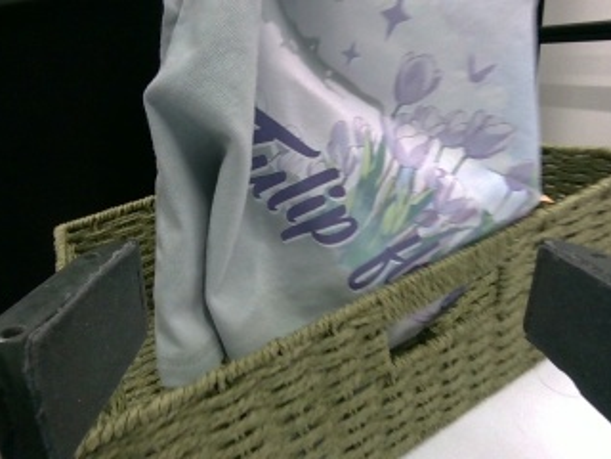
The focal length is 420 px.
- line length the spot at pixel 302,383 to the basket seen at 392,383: 0.058 m
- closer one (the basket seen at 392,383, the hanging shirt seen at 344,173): the hanging shirt
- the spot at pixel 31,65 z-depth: 0.519 m
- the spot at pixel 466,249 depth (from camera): 0.217 m
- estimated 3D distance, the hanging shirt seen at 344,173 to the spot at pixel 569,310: 0.110 m
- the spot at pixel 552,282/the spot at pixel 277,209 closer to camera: the spot at pixel 552,282
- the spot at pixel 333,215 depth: 0.182 m
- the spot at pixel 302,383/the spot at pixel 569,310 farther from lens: the spot at pixel 302,383
